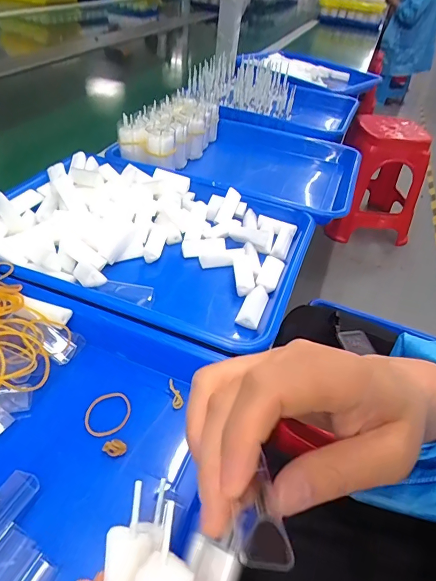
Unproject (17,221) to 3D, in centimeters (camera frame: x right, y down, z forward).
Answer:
(-20.9, -7.2, 42.9)

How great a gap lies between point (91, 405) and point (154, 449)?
0.195 feet

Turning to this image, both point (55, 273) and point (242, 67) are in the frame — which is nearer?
point (55, 273)

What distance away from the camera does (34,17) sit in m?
1.868

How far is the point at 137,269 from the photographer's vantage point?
42.1 cm

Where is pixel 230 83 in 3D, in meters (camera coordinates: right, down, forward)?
(0.026, -0.441, 0.874)

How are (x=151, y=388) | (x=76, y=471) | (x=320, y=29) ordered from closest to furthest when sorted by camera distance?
(x=76, y=471), (x=151, y=388), (x=320, y=29)

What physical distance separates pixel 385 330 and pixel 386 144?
4.306ft

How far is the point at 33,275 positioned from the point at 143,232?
5.13 inches

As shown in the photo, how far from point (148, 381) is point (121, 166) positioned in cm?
34.1

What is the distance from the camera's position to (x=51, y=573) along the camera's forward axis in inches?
8.45

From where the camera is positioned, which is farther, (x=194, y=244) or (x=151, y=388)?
(x=194, y=244)

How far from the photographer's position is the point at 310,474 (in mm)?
165

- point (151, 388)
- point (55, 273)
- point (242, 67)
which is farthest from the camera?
point (242, 67)

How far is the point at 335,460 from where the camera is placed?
16.9 cm

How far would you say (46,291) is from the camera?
345 mm

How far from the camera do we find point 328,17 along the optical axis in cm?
231.9

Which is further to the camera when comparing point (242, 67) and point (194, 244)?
point (242, 67)

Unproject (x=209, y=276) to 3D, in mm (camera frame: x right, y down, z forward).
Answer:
(-9, -14, 419)

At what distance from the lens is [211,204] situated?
0.495 meters

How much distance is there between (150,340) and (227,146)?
0.490 metres

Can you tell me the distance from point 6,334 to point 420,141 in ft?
6.253

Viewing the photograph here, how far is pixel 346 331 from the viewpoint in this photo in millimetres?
699
